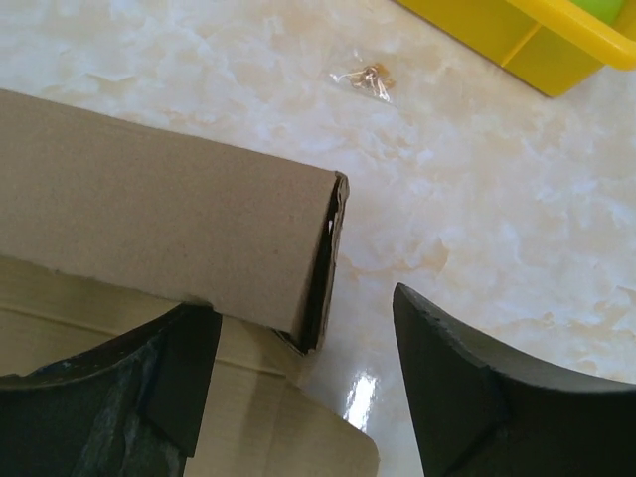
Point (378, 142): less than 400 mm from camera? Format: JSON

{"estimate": true}

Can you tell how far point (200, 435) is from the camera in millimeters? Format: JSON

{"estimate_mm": 187}

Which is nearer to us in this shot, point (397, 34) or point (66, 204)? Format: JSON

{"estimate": "point (66, 204)"}

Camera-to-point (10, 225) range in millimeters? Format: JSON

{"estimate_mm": 109}

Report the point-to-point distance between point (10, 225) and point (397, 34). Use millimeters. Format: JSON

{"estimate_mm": 254}

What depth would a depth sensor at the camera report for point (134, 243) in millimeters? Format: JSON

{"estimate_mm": 113}

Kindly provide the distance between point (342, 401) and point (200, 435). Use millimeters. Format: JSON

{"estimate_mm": 72}

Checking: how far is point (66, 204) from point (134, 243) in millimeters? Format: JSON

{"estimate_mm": 24}

